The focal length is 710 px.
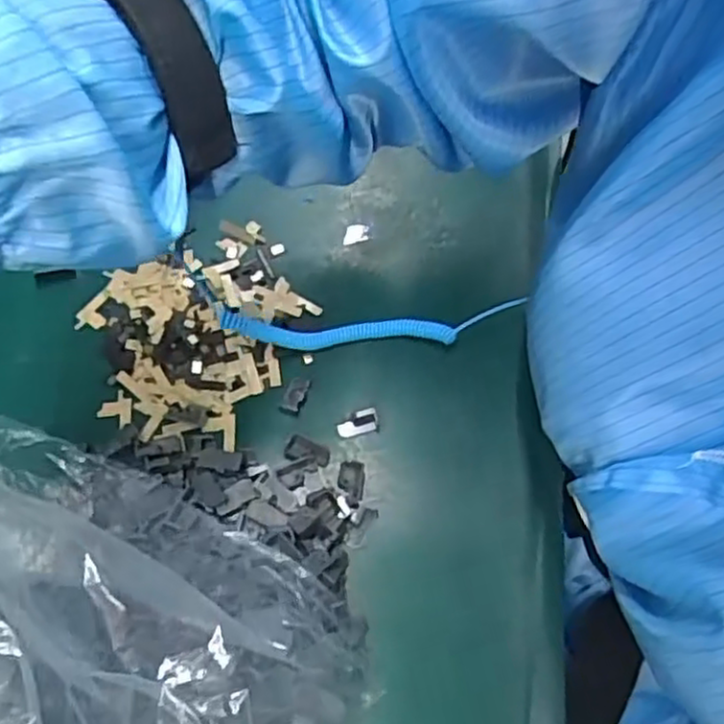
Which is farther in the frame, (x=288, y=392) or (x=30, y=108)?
(x=288, y=392)

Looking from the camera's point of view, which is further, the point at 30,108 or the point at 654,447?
the point at 654,447

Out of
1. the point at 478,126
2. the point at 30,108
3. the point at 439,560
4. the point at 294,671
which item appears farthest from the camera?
the point at 439,560

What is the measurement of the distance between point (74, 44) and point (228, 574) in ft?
0.738

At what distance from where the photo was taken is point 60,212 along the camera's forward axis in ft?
0.656

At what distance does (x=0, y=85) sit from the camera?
17.6cm

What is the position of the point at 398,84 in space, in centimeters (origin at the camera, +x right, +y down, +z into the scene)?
(1.3, -9.4, 24.4)

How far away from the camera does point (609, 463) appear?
0.852 ft

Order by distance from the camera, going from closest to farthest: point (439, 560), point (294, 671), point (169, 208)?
point (169, 208)
point (294, 671)
point (439, 560)

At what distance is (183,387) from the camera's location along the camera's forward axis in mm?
378

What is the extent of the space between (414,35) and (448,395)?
197 mm

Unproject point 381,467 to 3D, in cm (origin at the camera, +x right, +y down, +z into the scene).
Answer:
(1.0, 5.5, 36.6)

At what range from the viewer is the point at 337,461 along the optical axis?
0.366 meters

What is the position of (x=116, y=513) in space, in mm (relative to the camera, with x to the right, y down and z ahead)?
(-113, 70, 332)

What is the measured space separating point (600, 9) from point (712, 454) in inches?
5.38

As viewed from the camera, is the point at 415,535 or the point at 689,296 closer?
the point at 689,296

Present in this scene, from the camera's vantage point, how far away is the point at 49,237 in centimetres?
20.2

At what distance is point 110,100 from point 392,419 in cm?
22.0

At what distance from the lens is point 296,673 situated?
11.99 inches

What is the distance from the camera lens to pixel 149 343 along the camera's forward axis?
385 millimetres

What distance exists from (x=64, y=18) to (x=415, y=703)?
0.982 feet

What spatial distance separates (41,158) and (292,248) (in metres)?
0.235

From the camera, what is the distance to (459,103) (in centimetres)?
25.1
